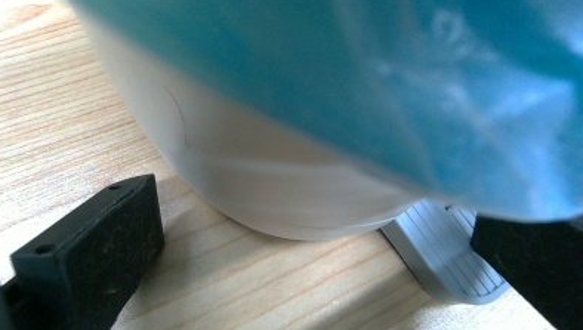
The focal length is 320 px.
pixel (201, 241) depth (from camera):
95 mm
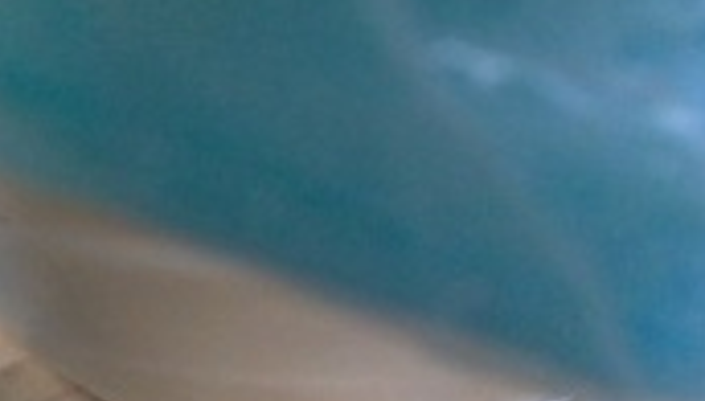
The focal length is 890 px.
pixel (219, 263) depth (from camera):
86 mm
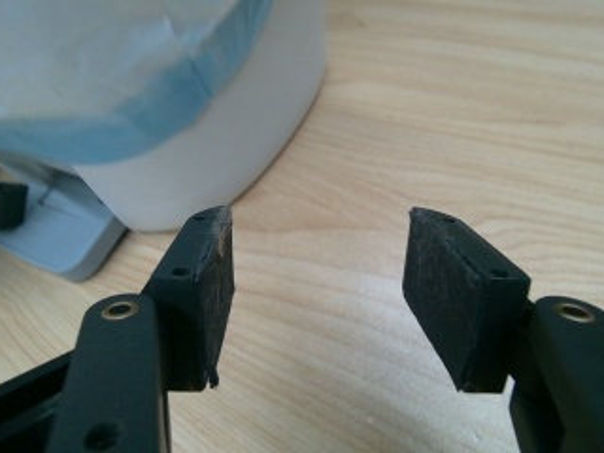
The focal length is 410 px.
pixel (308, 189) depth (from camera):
201 mm
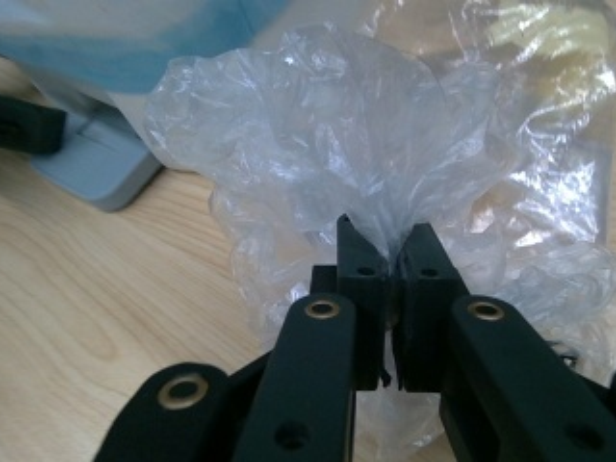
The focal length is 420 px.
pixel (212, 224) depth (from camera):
192 mm
